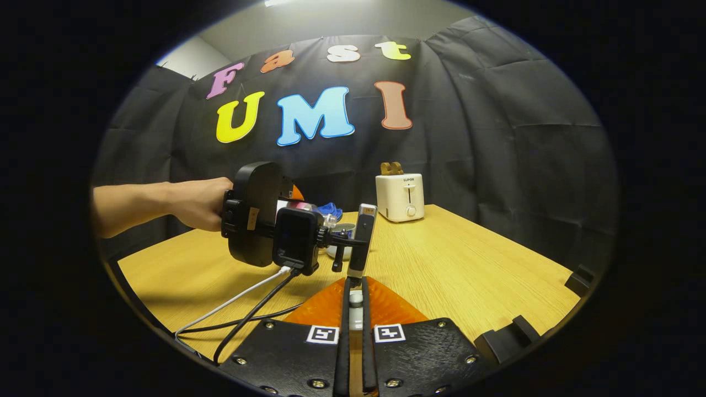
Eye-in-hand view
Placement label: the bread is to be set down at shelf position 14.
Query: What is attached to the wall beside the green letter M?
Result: The letter M is blue; the letters U and I are beside it.
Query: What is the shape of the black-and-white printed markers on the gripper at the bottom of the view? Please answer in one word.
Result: Square
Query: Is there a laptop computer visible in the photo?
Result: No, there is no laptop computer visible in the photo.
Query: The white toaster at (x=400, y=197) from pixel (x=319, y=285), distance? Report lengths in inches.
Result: ~15.4 inches
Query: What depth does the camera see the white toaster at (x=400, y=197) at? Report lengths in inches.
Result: The white toaster at (x=400, y=197) sits about 21.4 inches away.
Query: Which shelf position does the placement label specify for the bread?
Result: The placement label specifies shelf position 14 for the bread.
